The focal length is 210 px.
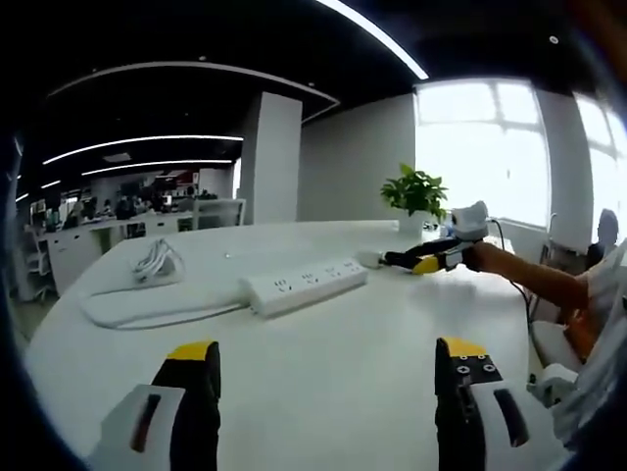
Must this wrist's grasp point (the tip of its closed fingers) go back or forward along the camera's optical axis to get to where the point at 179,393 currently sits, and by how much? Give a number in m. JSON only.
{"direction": "back", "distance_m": 0.075}

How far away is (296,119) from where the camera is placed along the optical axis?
2.85 meters

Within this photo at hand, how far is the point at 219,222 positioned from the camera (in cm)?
151.5

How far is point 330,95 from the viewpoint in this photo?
8.533ft

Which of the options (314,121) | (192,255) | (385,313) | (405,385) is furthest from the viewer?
(314,121)

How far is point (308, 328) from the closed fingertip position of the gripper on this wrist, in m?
0.11

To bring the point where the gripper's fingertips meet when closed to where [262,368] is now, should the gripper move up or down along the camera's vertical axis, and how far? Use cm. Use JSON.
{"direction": "down", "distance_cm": 5.5}

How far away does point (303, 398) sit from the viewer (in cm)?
12.8

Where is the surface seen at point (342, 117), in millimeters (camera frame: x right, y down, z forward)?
(309, -2120, 2894)

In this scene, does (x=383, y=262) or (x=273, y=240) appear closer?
(x=383, y=262)

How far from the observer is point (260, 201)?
2780 mm

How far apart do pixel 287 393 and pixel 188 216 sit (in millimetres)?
2327

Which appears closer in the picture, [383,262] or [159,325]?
[159,325]

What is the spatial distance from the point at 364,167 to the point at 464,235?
2.68 metres

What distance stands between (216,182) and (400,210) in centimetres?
474.2

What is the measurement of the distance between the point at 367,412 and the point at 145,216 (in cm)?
238.8

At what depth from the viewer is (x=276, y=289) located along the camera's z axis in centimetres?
25.8

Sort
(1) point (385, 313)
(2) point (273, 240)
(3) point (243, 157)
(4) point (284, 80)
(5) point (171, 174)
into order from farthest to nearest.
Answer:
(5) point (171, 174) > (3) point (243, 157) > (4) point (284, 80) > (2) point (273, 240) > (1) point (385, 313)

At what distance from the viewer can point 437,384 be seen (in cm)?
7.2

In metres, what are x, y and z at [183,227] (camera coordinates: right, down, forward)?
(-1.525, -0.228, 1.896)

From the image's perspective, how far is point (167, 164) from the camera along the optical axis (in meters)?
3.75

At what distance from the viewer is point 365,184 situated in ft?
9.15

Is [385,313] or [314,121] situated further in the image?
[314,121]

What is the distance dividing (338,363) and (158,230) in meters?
2.29

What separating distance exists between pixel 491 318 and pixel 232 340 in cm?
34.7

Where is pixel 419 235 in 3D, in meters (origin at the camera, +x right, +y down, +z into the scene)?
(0.499, -0.067, 0.996)

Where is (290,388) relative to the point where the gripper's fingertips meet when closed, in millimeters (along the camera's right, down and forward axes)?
(-24, 61, 13)
